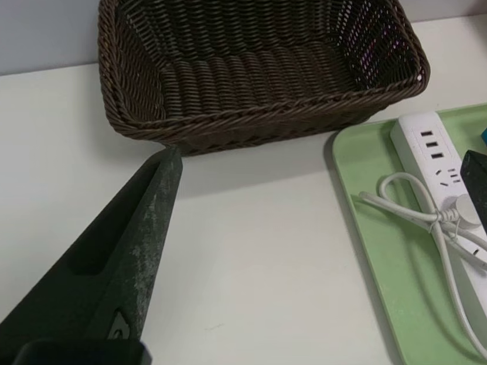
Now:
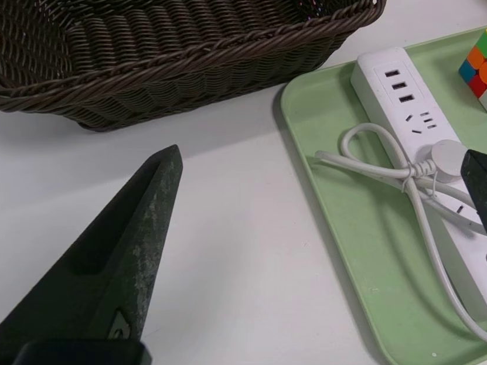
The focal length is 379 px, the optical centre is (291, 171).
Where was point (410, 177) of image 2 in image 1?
[437, 221]
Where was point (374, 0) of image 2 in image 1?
[419, 77]
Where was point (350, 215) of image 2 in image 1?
[383, 247]
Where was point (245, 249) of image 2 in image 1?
[296, 266]
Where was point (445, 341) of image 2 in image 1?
[457, 361]
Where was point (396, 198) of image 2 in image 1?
[422, 238]
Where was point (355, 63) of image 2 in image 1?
[396, 121]
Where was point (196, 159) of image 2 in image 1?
[257, 188]
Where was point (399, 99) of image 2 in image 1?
[431, 156]
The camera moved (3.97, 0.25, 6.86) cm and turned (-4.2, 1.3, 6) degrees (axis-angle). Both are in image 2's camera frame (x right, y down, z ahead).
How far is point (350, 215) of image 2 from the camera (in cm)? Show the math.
In image 1: (383, 247)
Lens distortion: small
Without the rotation = (383, 247) rotated by (4.2, -1.3, -6) degrees = (379, 209)
Parallax in x = 379 - 350 = 29 px
Pixels from centre = 379 - 291 = 88 px
Depth = (focal length * move right - pixels from centre * move ahead) / parallax = (379 * 3.97 - 88 * 6.86) / 29 = (1504.63 - 603.68) / 29 = 900.95 / 29 = 31.1 cm
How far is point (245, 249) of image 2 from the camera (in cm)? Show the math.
In image 1: (296, 266)
Lens distortion: small
Without the rotation = (296, 266) rotated by (4.2, -1.3, -6) degrees = (296, 236)
Parallax in x = 296 - 245 = 51 px
Pixels from centre = 296 - 291 = 5 px
Depth = (focal length * move right - pixels from centre * move ahead) / parallax = (379 * 3.97 - 5 * 6.86) / 51 = (1504.63 - 34.3) / 51 = 1470.33 / 51 = 28.8 cm
